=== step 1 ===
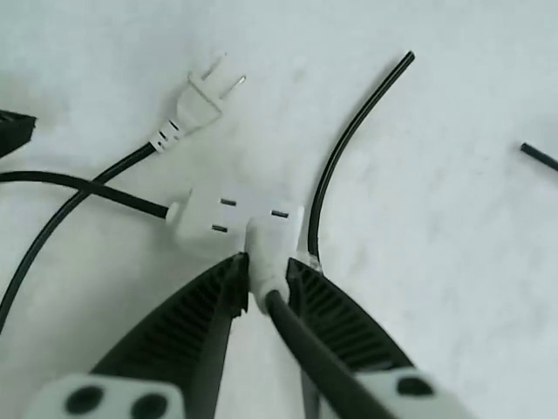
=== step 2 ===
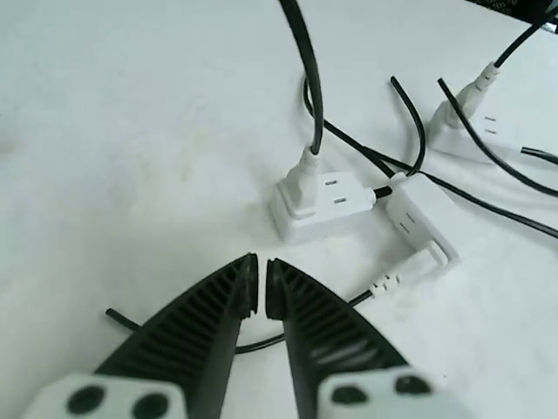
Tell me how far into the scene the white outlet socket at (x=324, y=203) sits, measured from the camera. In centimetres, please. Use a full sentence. The depth at the white outlet socket at (x=324, y=203) is 20.1 centimetres.
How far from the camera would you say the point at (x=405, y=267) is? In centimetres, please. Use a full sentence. From the look of it, the point at (x=405, y=267) is 19.3 centimetres from the camera.
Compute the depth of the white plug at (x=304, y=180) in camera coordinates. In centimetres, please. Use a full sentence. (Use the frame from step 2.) The white plug at (x=304, y=180) lies at roughly 17.5 centimetres from the camera.
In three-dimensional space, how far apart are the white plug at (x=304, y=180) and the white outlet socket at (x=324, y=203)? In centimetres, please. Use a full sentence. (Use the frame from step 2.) The distance from the white plug at (x=304, y=180) to the white outlet socket at (x=324, y=203) is 3.0 centimetres.
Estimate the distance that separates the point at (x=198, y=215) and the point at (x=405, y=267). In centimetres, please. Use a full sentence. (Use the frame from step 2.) In the real scene, the point at (x=198, y=215) and the point at (x=405, y=267) are separated by 10.8 centimetres, point to point.
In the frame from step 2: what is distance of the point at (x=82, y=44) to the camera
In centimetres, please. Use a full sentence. The camera's distance to the point at (x=82, y=44) comes out to 26.5 centimetres.
